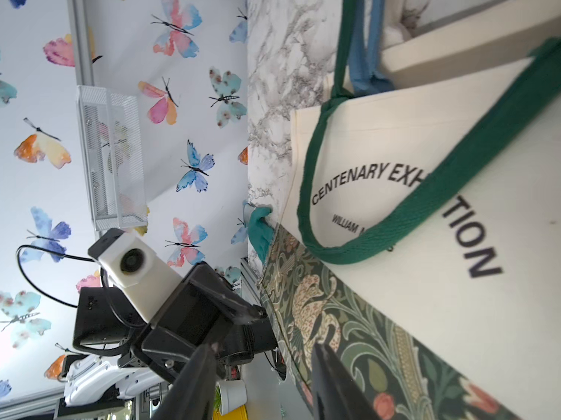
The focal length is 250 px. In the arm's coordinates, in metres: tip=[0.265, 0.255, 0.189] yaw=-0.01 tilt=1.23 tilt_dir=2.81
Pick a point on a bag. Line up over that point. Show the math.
Bag: at (493, 283)
Spot straight below the gripper: (444, 313)
Offset right in the picture ≈ 0.018 m
Offset up in the picture ≈ 0.022 m
Picture right, in the arm's axes = (cos(yaw), sin(yaw)) = (cos(-0.01), sin(-0.01)) = (1.000, -0.010)
Picture up, in the arm's axes = (-sin(yaw), cos(yaw)) = (0.010, 1.000)
Move = offset right * picture right + offset up * picture up = 0.018 * (1.000, -0.010) + 0.022 * (0.010, 1.000) = (0.018, 0.022) m
Target = tip + move = (0.265, 0.255) + (0.018, 0.022) = (0.283, 0.277) m
Length of the move = sqrt(0.018^2 + 0.022^2) = 0.028 m
Lined up before the move (within 0.02 m)? 0.028 >= 0.02, so no
